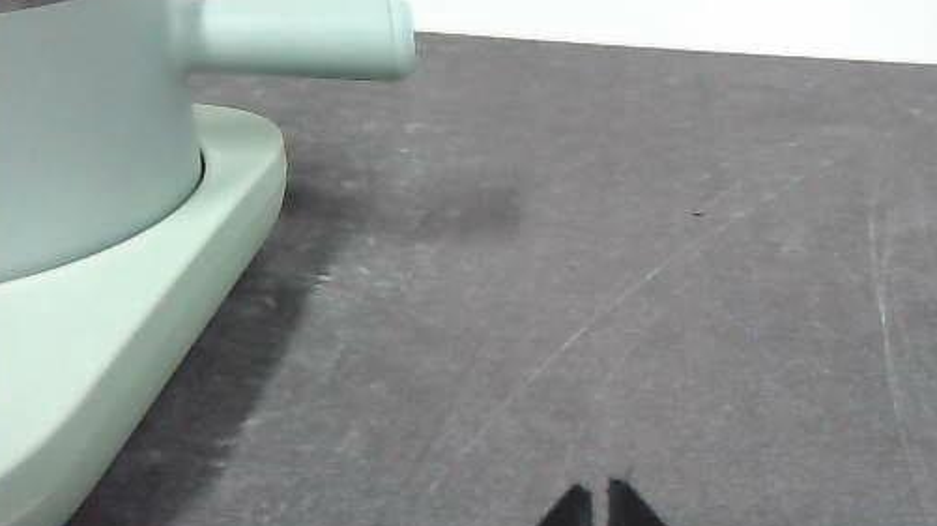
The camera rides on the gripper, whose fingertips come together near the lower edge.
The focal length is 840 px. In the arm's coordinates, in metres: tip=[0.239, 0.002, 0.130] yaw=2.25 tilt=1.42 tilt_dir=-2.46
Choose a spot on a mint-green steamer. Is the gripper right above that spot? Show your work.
Mint-green steamer: pixel (66, 105)
Where the gripper would land: below the picture
Gap right in the picture ≈ -0.159 m
Gap up in the picture ≈ 0.158 m
Picture right, in the arm's axes = (cos(yaw), sin(yaw)) = (cos(2.25), sin(2.25)) = (-0.628, 0.778)
Picture up, in the arm's axes = (-sin(yaw), cos(yaw)) = (-0.778, -0.628)
Move = gap right × picture right + gap up × picture up = -0.159 × (-0.628, 0.778) + 0.158 × (-0.778, -0.628) = (-0.023, -0.223) m
Goal = tip + move = (0.239, 0.002) + (-0.023, -0.223) = (0.216, -0.221) m
Length of the move = √((-0.023)² + (-0.223)²) = 0.224 m
Lined up (within 0.02 m)? 0.224 ≥ 0.02, so no
